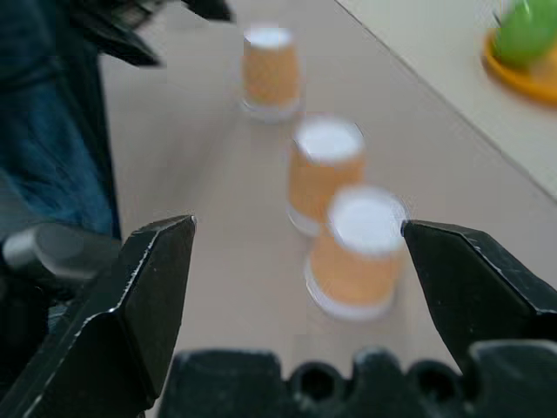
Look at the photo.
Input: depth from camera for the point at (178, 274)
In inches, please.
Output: 3.3 inches.
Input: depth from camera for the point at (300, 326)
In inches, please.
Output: 9.8 inches.
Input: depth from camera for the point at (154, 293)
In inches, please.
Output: 2.7 inches.
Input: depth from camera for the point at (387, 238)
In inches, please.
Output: 8.3 inches.
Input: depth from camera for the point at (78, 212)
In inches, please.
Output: 29.1 inches.
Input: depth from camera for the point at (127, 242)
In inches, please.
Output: 2.9 inches.
